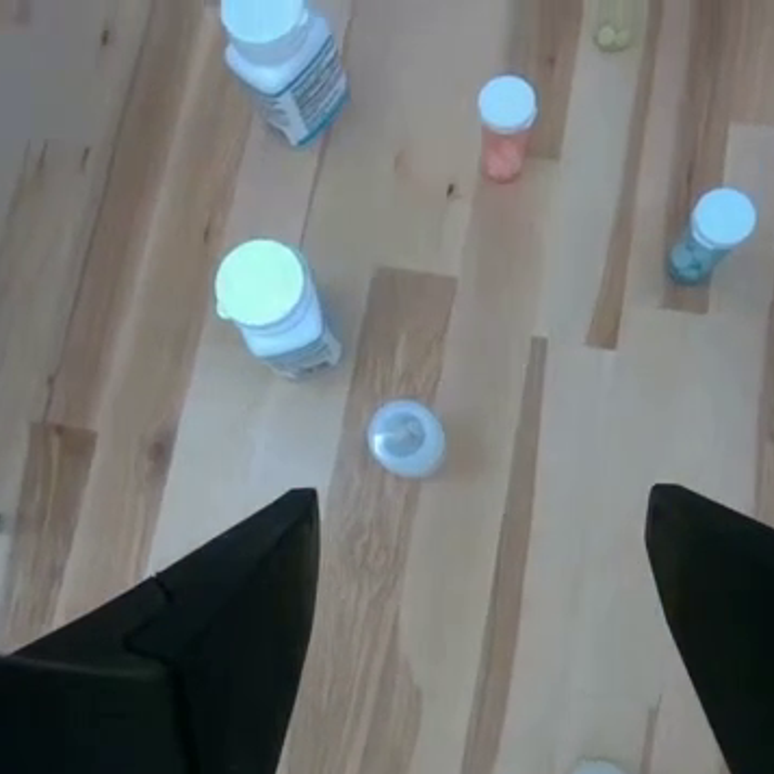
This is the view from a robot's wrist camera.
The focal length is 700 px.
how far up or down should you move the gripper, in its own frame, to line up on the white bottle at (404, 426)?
The gripper should go 6.2 cm down.
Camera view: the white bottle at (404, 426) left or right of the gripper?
Left.
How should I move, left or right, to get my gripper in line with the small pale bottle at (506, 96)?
Should be right.
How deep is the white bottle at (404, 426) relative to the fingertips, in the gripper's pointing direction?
19.1 cm ahead.
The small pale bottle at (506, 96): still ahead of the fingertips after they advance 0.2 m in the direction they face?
yes
